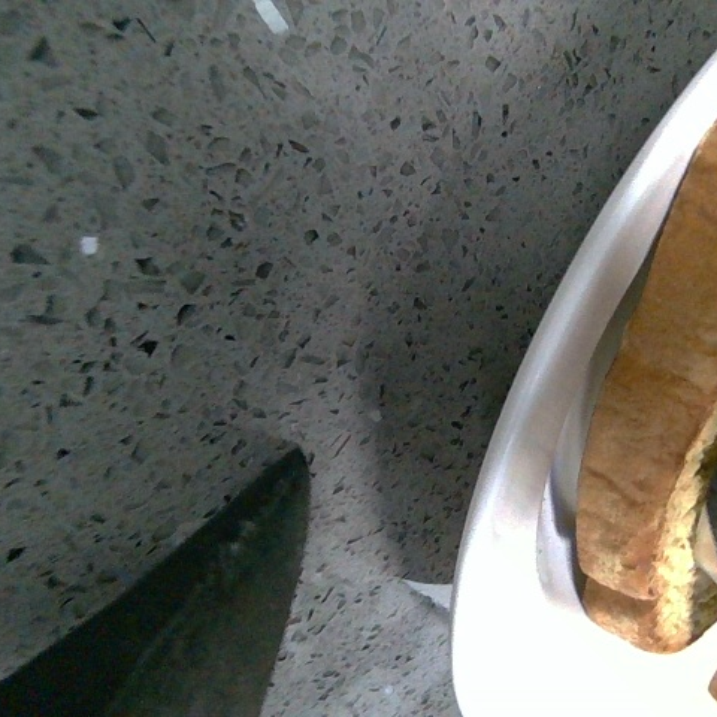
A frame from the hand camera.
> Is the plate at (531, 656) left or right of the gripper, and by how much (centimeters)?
0.8 cm right
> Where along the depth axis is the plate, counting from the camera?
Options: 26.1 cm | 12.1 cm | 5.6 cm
12.1 cm
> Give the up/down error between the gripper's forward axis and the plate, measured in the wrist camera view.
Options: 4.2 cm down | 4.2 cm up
4.2 cm down
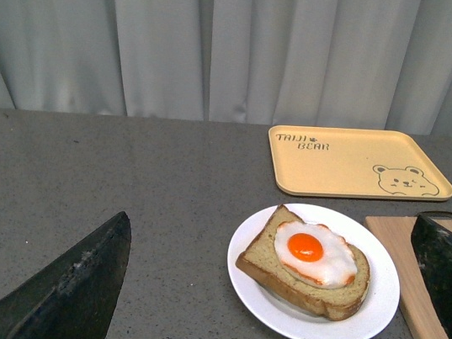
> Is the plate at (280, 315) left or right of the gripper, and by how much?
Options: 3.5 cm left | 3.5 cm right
3.5 cm right
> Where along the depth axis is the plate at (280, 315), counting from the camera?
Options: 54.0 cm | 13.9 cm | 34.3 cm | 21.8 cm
34.3 cm
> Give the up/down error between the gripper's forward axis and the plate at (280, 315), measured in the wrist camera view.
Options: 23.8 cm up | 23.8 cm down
23.8 cm down
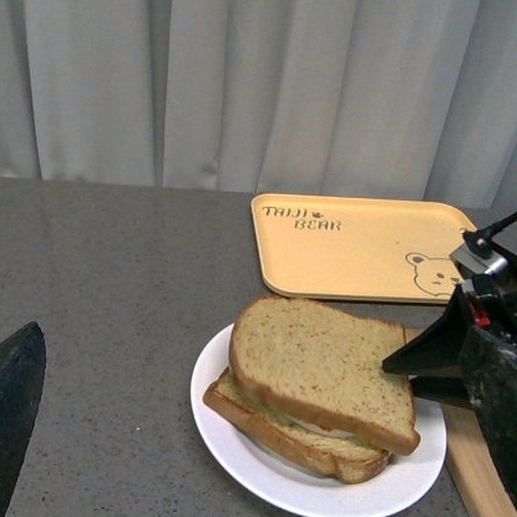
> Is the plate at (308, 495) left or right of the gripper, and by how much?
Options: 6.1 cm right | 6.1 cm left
6.1 cm right
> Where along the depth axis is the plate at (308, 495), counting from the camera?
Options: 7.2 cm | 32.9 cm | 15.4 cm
32.9 cm
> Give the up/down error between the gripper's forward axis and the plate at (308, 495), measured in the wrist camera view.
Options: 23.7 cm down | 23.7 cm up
23.7 cm down
